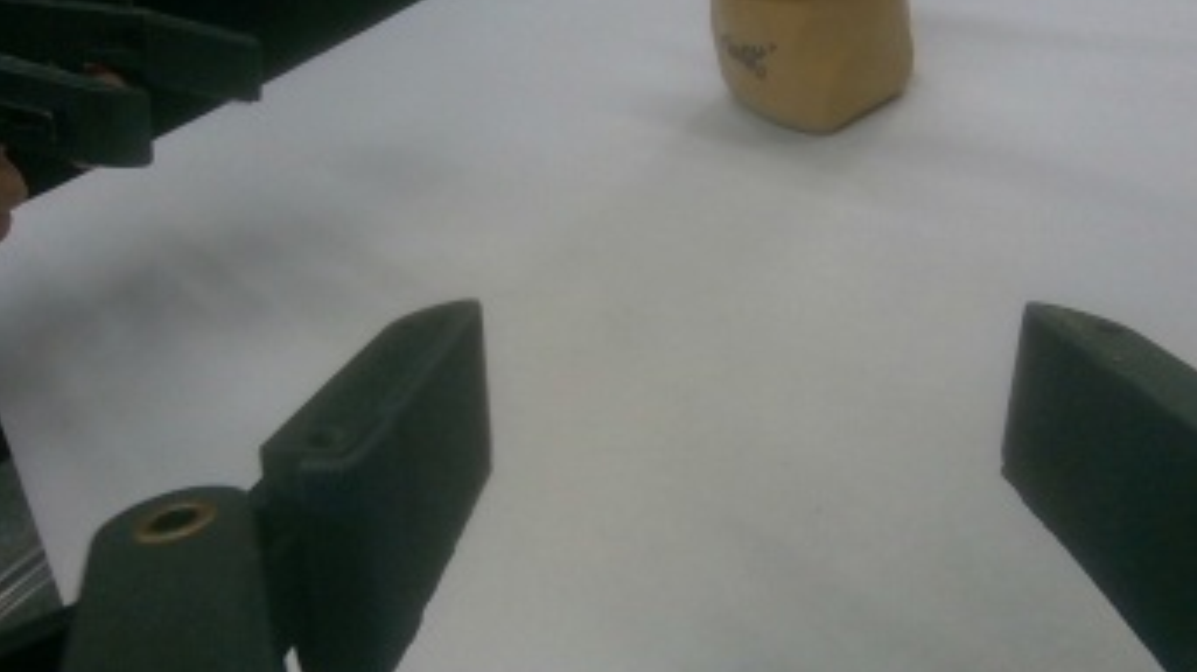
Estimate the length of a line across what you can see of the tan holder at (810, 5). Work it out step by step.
Physical span ≈ 7.4 cm
Opposite edges: (716, 37), (907, 11)
Span in the image = √((907 - 716)² + (37 - 11)²) = 193 px
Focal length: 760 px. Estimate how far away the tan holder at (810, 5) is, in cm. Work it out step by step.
Distance from the camera = focal length × physical span / span in the image = 760 × 7.4 / 193 = 29.1 cm
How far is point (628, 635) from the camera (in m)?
0.172
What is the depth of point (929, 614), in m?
0.160
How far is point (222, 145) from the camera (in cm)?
44.0
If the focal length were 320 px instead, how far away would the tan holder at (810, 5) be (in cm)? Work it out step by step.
Distance from the camera = focal length × physical span / span in the image = 320 × 7.4 / 193 = 12.3 cm
